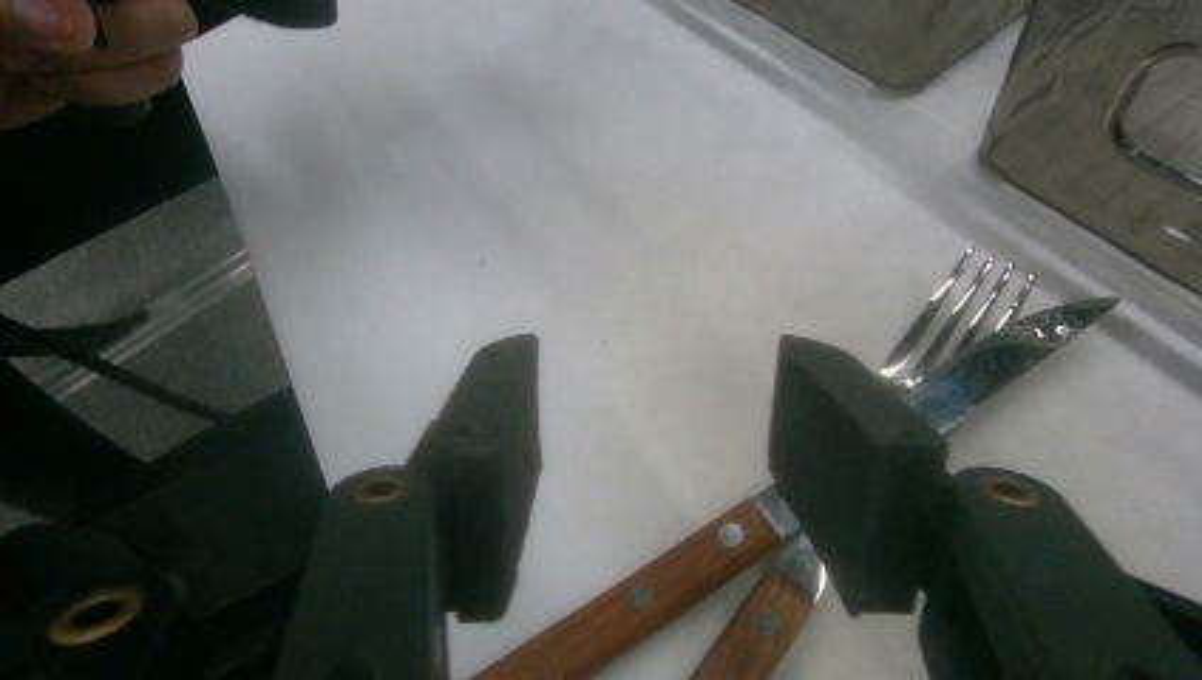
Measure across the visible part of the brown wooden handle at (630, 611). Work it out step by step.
Real size ~ 1.3 cm
Edges: (615, 588), (646, 635)
Size in pixels = sqrt((646 - 615)**2 + (635 - 588)**2) = 56 px
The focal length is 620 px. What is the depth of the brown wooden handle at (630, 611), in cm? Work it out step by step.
Depth = focal length * real size / size in pixels = 620 * 1.3 / 56 = 14.4 cm
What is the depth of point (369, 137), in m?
0.282
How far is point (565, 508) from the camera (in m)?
0.178
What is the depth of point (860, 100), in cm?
22.8
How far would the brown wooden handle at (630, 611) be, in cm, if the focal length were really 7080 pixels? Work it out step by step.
Depth = focal length * real size / size in pixels = 7080 * 1.3 / 56 = 164.4 cm
